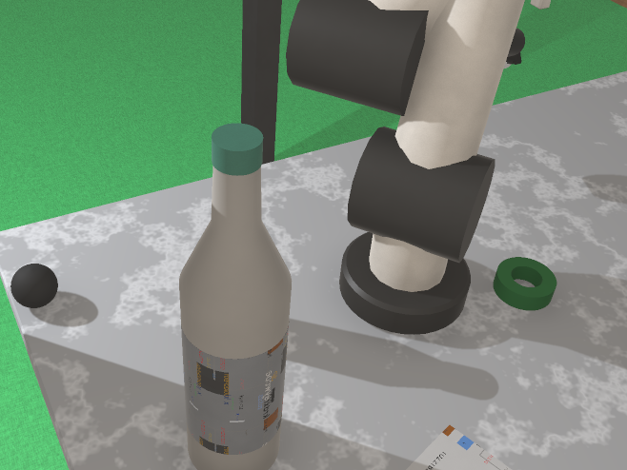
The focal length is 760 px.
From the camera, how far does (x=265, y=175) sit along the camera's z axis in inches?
36.56

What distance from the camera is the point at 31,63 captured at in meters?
2.658

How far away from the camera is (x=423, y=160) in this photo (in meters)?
0.666

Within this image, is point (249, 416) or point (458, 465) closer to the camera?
point (249, 416)

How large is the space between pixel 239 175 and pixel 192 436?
0.814 feet

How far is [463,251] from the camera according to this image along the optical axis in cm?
70.0

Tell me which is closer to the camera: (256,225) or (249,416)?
(256,225)

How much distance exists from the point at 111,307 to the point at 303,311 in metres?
0.187

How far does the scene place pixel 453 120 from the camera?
0.653 meters

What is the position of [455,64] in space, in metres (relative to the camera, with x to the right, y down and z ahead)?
(0.119, -0.143, 0.640)

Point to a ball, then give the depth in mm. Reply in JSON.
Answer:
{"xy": [34, 285], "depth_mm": 707}

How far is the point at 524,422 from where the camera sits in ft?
2.211

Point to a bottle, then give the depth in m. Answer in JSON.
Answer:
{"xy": [234, 321], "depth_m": 0.487}

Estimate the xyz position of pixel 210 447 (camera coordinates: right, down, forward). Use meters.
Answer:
(-0.078, 0.161, 0.580)

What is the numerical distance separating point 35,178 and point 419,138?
5.682 ft

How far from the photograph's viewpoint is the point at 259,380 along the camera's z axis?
0.533 metres

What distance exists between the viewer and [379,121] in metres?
2.524

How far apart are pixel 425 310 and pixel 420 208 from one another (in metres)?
0.112
